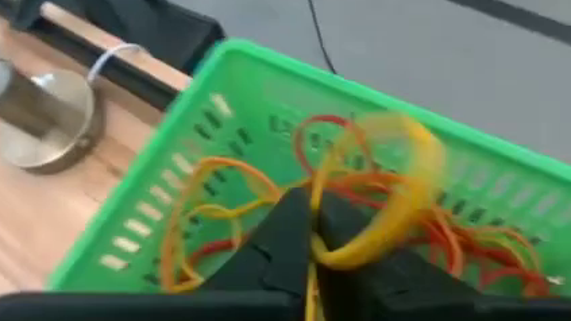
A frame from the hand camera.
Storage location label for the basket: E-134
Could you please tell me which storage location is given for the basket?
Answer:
The storage location given for the basket is E-134.
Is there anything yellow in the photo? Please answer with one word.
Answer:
Yes
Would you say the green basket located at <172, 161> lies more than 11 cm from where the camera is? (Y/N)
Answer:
Y
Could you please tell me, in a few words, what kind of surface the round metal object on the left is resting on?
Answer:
A light wooden surface
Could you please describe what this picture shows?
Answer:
A dark gripper is holding a blurry yellow band over a green plastic basket containing loose red, orange and yellow bands, with a wooden surface and a round metal object off to the left.
